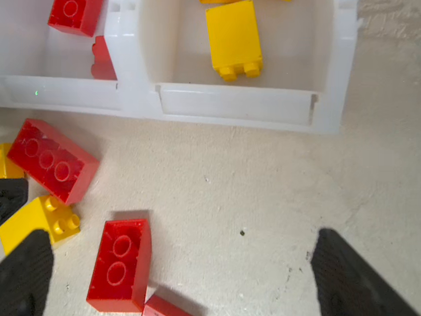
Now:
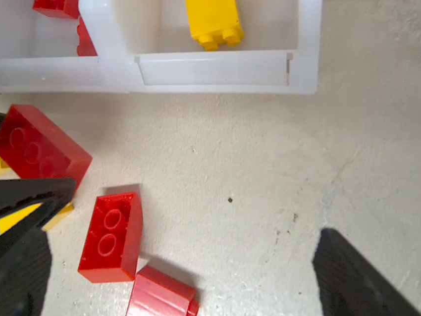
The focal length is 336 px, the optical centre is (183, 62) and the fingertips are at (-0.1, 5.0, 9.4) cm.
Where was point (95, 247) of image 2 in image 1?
[104, 275]
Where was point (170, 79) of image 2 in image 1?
[190, 110]
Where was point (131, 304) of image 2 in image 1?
out of view
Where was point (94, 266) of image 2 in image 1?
[104, 296]
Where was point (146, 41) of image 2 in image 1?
[166, 68]
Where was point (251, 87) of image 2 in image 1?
[272, 124]
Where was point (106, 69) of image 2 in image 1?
[126, 95]
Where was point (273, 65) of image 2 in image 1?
[296, 104]
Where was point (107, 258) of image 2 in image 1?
[116, 287]
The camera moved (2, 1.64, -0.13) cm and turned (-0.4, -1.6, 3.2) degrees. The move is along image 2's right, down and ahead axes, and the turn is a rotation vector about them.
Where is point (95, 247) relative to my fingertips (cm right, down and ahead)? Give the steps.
Match in image 1: (104, 275)
Lens distortion: small
Without the rotation = (104, 275) rotated by (0.4, 1.6, -3.2) degrees = (126, 274)
Disparity in x = 126 − 95 = 31 px
Pixels from centre = 126 − 183 = -57 px
Depth = (focal length × move right − pixels from centre × move ahead) ÷ disparity = (336 × 2 − (-57) × (-0.13)) ÷ 31 = (672 − 7.41) ÷ 31 = 664.59 ÷ 31 = 21.4 cm
Right of the camera ≈ -5.6 cm
Down from the camera ≈ 11.0 cm
From the fingertips = (right, down, depth) − fingertips = (-5.6, 11.0, 21.4) − (-0.1, 5.0, 9.4) = (-5.5, 6.0, 12.0) cm
Would closing now pinch that exact spot? no
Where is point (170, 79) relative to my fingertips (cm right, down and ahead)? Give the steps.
Match in image 1: (190, 110)
Lens distortion: small
Without the rotation = (190, 110) rotated by (0.4, 1.6, -3.2) degrees = (202, 107)
Disparity in x = 202 − 170 = 32 px
Pixels from centre = 202 − 183 = 19 px
Depth = (focal length × move right − pixels from centre × move ahead) ÷ disparity = (336 × 2 − 19 × (-0.13)) ÷ 32 = (672 − (-2.47)) ÷ 32 = 674.47 ÷ 32 = 21.1 cm
Right of the camera = (x − centre x) × depth ÷ focal length = (170 − 183) × 21.1 ÷ 336 = -0.8 cm
Down from the camera = (y − centre y) × depth ÷ focal length = (79 − 62) × 21.1 ÷ 336 = 1.1 cm
From the fingertips = (right, down, depth) − fingertips = (-0.8, 1.1, 21.1) − (-0.1, 5.0, 9.4) = (-0.7, -3.9, 11.7) cm
Would closing now pinch that exact spot? no
